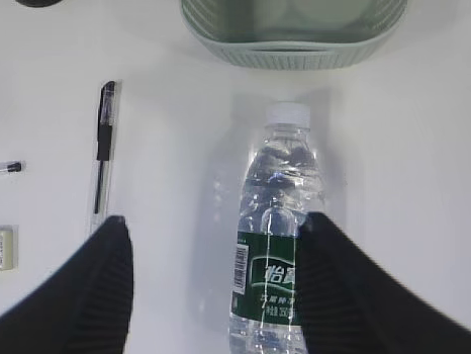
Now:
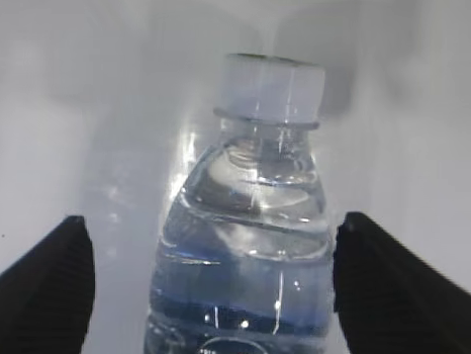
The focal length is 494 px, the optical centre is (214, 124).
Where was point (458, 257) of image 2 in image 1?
[397, 206]
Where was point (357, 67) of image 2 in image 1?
[331, 116]
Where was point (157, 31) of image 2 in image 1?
[238, 107]
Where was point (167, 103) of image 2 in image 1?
[243, 139]
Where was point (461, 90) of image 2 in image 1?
[381, 122]
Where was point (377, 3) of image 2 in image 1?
[336, 88]
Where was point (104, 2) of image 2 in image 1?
[214, 97]
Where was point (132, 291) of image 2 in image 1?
[228, 239]
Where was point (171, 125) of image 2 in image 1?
[245, 149]
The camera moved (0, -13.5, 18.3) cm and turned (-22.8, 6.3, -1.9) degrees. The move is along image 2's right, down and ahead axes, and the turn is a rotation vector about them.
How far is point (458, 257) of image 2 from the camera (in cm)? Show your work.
In image 1: (397, 206)
Lens distortion: small
With the camera's turn undone = (397, 206) rotated by (22.8, -6.3, 1.9) degrees = (339, 12)
Disparity in y = 12 - 257 = -245 px
Pixels from centre = 12 - 124 = -112 px
Depth = (focal length * move down - pixels from centre * move ahead) / disparity = (494 * (-13.5) - (-112) * 18.3) / (-245) = (-6669 - (-2049.6)) / (-245) = -4619.4 / (-245) = 18.9 cm
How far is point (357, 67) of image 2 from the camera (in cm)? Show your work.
In image 1: (331, 116)
Lens distortion: small
With the camera's turn undone = (331, 116) rotated by (22.8, -6.3, 1.9) degrees = (286, -87)
Disparity in y = -87 - 67 = -154 px
Pixels from centre = -87 - 124 = -211 px
Depth = (focal length * move down - pixels from centre * move ahead) / disparity = (494 * (-13.5) - (-211) * 18.3) / (-154) = (-6669 - (-3861.3)) / (-154) = -2807.7 / (-154) = 18.2 cm
